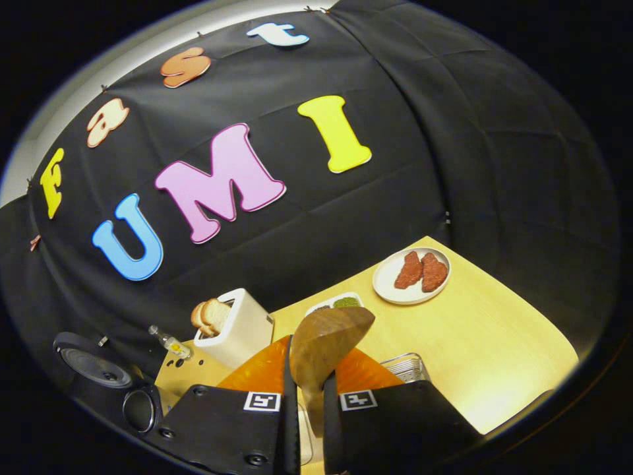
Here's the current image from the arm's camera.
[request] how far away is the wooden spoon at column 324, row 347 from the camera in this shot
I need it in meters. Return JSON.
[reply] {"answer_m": 0.082}
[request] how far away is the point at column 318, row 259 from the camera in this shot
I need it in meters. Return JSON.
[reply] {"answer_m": 0.717}
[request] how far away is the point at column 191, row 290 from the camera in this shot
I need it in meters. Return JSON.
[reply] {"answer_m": 0.643}
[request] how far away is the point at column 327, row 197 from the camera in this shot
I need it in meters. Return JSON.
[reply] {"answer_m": 0.665}
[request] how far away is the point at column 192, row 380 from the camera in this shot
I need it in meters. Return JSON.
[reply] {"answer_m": 0.435}
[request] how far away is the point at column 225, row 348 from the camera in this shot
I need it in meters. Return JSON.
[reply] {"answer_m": 0.368}
